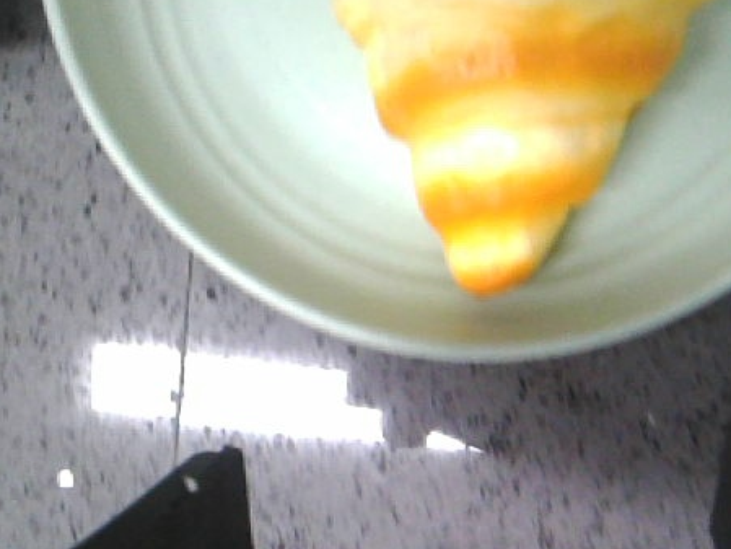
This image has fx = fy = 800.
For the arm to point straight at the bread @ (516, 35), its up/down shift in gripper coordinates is 62 millimetres up.
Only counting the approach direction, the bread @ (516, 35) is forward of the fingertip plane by 64 millimetres.
